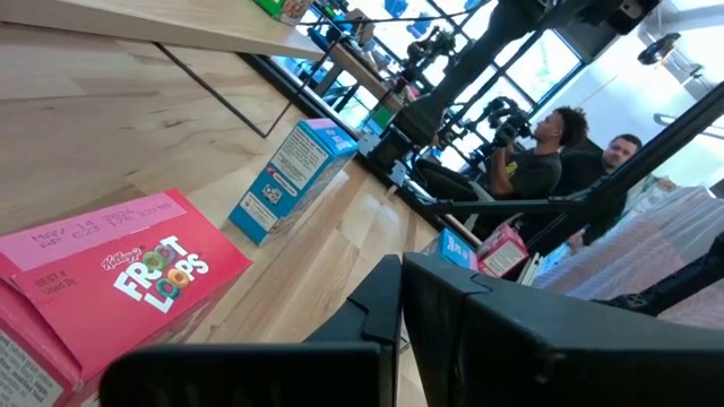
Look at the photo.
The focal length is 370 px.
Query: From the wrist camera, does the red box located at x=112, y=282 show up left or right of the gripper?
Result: Confirmed: left.
